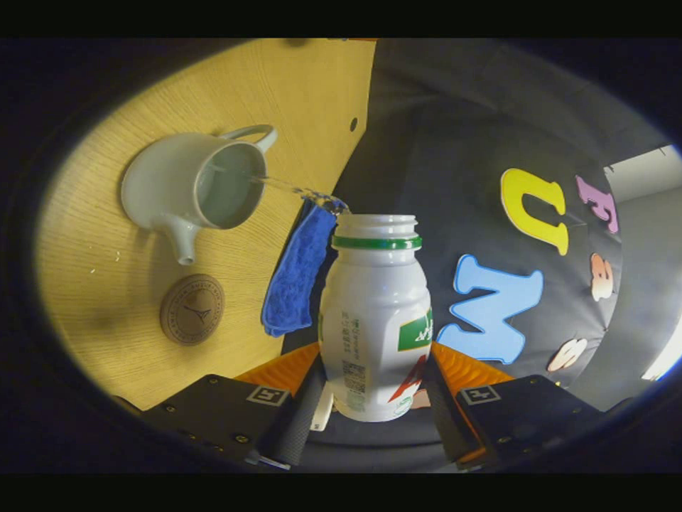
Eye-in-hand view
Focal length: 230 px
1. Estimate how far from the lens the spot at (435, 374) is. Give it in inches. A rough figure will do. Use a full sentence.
The camera's distance to the spot at (435, 374) comes out to 4 in.
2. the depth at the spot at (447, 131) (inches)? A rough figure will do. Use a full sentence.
Relative to the camera, the spot at (447, 131) sits at a depth of 23 in.
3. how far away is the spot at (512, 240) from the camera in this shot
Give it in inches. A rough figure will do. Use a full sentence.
The range from the camera to the spot at (512, 240) is 19 in.
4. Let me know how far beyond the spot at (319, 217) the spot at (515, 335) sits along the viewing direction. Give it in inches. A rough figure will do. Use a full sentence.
Taking the spot at (319, 217) as the reference, the spot at (515, 335) is farther away by 4 in.
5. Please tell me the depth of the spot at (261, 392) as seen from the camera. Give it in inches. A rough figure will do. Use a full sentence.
The depth of the spot at (261, 392) is 3 in.
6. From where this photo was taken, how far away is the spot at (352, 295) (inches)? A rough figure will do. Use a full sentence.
Relative to the camera, the spot at (352, 295) sits at a depth of 4 in.
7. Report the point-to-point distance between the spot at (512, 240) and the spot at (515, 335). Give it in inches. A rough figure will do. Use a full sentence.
Measured in 3D, the distance from the spot at (512, 240) to the spot at (515, 335) is 11 in.
